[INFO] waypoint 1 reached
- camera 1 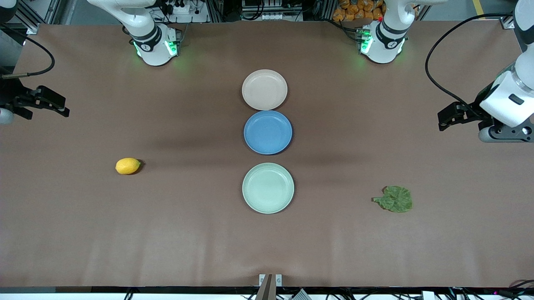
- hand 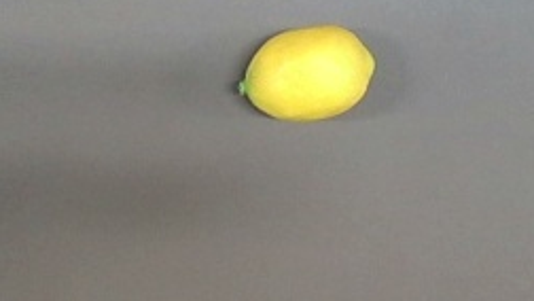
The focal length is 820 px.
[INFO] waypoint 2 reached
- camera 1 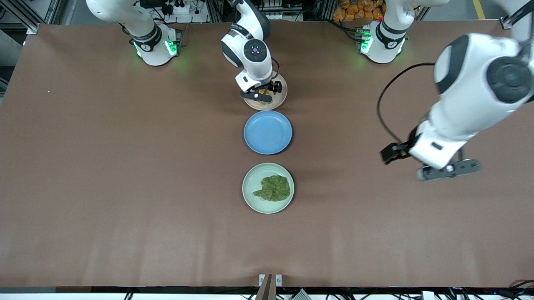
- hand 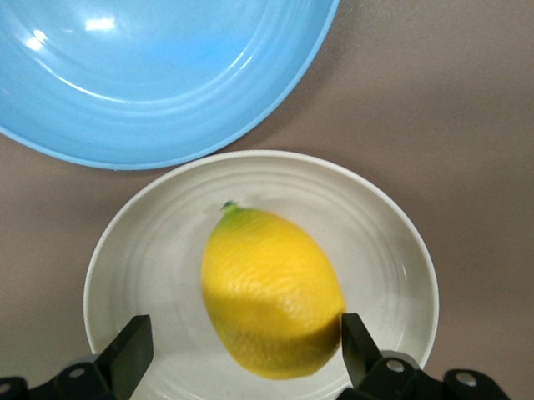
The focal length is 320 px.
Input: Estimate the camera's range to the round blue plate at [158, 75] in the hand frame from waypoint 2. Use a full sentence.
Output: The depth of the round blue plate at [158, 75] in the hand frame from waypoint 2 is 15.8 centimetres.
